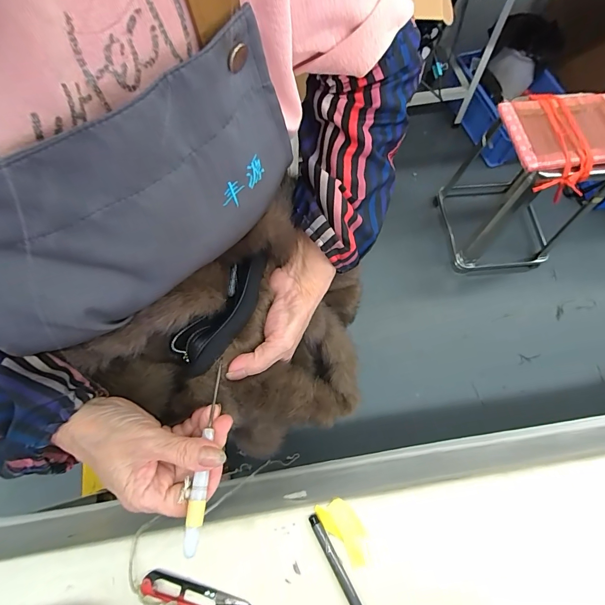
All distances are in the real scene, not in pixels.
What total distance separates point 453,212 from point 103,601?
4.911ft

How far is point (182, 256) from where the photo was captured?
0.230m

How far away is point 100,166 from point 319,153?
185mm

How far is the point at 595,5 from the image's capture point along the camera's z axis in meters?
1.477

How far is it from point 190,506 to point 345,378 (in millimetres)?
205

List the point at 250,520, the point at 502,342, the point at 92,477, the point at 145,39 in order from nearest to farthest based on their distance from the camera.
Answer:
the point at 145,39 < the point at 250,520 < the point at 92,477 < the point at 502,342

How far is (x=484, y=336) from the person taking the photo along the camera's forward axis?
1.324m

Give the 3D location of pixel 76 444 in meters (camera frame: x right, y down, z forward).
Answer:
(-0.151, 0.096, 0.239)

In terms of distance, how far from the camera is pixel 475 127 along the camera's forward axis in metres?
1.639

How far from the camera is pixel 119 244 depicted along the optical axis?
205mm

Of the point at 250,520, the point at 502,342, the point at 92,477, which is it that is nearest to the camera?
the point at 250,520

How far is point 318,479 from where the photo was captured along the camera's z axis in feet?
1.700

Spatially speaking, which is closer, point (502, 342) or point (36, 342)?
point (36, 342)

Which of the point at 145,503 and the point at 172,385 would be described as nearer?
the point at 145,503

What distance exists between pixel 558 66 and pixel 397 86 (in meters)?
1.935

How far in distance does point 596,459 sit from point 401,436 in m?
0.812

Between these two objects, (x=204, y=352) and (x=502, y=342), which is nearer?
(x=204, y=352)

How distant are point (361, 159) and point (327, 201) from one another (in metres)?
0.046

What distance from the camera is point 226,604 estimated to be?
32.6 cm

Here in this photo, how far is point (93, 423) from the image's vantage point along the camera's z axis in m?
0.243

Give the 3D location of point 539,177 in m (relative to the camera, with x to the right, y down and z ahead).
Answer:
(0.657, -0.344, 0.979)

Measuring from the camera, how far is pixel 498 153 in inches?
63.30

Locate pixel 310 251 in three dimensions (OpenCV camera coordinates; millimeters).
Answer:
(8, -44, 315)
